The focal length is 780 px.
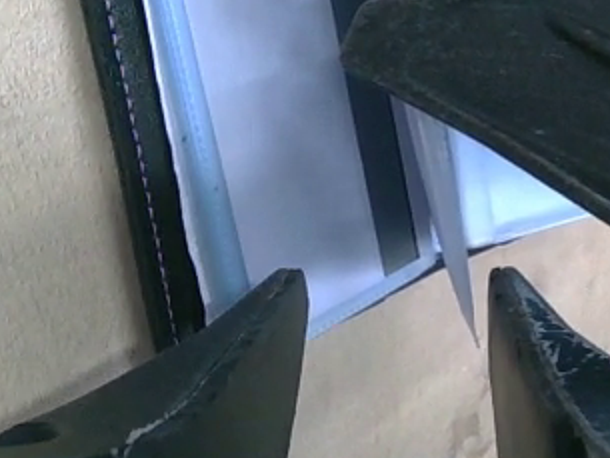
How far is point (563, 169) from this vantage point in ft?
0.404

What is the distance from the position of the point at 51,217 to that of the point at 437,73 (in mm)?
74

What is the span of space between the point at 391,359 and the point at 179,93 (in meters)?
0.091

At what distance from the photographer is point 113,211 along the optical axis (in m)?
0.155

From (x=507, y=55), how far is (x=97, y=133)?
0.252 feet

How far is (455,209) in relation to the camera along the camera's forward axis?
193 mm

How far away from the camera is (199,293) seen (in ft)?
0.541

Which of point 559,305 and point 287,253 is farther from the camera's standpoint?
point 559,305

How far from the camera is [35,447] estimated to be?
0.238ft

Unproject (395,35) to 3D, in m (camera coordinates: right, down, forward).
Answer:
(0.015, -0.033, 0.129)

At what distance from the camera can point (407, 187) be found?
0.191 m

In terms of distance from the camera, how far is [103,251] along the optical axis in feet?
0.511

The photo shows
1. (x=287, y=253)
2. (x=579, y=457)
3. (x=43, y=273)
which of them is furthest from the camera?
(x=287, y=253)

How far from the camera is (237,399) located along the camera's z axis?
94mm

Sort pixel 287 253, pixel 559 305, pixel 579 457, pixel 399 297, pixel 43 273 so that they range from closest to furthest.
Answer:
pixel 579 457
pixel 43 273
pixel 287 253
pixel 399 297
pixel 559 305

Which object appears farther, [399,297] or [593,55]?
[399,297]

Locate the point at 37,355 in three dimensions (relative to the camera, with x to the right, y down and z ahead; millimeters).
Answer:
(-47, 22, 152)

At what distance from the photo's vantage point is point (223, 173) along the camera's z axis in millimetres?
163

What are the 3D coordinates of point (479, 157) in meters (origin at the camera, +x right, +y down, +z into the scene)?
(0.045, -0.018, 0.196)

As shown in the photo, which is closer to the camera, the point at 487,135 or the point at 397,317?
the point at 487,135

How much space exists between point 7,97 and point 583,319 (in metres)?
0.193

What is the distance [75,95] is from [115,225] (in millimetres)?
26

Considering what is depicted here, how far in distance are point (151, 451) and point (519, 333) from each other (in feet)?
0.176
